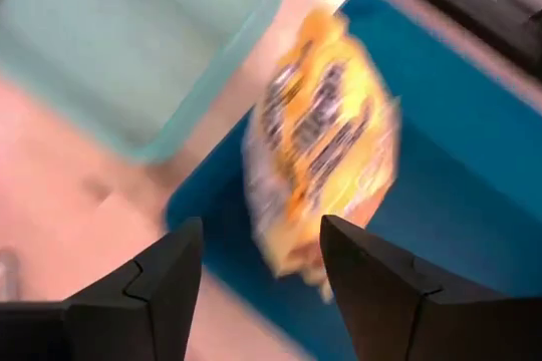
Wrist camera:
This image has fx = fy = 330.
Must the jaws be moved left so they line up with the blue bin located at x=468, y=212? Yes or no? No.
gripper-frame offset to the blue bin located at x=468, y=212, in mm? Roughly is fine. You'd move 157 millimetres right, 51 millimetres down and 117 millimetres forward.
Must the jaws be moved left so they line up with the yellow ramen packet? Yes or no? No.
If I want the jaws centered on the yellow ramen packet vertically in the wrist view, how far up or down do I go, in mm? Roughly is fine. 20 millimetres up relative to the gripper axis.
